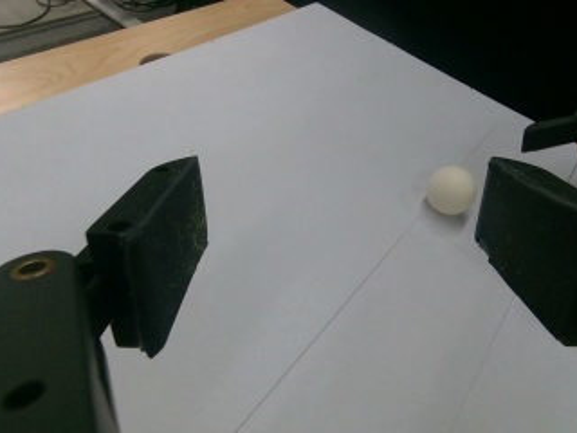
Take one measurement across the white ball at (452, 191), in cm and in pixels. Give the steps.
True size ≈ 3.8 cm
Edges: (452, 166), (452, 213)
Size in pixels = 213 - 166 = 47 px
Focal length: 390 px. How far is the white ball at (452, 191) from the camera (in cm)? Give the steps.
Depth = focal length * true size / size in pixels = 390 * 3.8 / 47 = 31.5 cm
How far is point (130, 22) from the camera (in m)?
1.664
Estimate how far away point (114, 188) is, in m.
0.282
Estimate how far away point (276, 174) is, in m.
0.325
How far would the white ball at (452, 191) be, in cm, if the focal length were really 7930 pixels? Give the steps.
Depth = focal length * true size / size in pixels = 7930 * 3.8 / 47 = 641.1 cm
